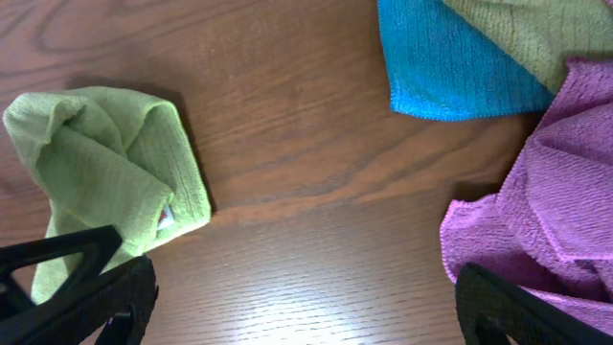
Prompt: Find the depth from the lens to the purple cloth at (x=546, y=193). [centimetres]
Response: 18.7 cm, roughly.

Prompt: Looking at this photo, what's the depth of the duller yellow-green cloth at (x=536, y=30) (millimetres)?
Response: 204 mm from the camera.

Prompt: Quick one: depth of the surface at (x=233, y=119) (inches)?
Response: About 10.9 in.

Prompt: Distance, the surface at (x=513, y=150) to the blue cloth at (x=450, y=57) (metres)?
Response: Looks like 0.081 m.

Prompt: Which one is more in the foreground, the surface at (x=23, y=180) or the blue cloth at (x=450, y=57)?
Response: It's the blue cloth at (x=450, y=57).

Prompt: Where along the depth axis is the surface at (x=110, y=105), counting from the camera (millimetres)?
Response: That's 291 mm.

